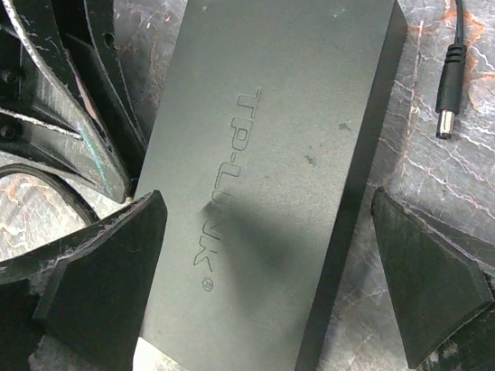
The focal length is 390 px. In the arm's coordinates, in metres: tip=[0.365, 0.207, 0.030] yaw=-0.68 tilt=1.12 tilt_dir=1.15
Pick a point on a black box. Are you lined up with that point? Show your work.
Black box: pixel (286, 60)
Where the gripper would land if lowered vertically: (271, 199)
Error right in the picture ≈ 0.007 m
Error up in the picture ≈ 0.056 m
Picture right, in the arm's axes = (cos(yaw), sin(yaw)) = (cos(-0.68), sin(-0.68)) = (0.778, -0.629)
Picture up, in the arm's axes = (-sin(yaw), cos(yaw)) = (0.629, 0.778)
Move = error right × picture right + error up × picture up = 0.007 × (0.778, -0.629) + 0.056 × (0.629, 0.778) = (0.041, 0.039) m
Target = tip + move = (0.365, 0.207) + (0.041, 0.039) = (0.406, 0.246) m
Distance to move = √(0.041² + 0.039²) = 0.057 m
Lined up (within 0.02 m)? 0.057 ≥ 0.02, so no
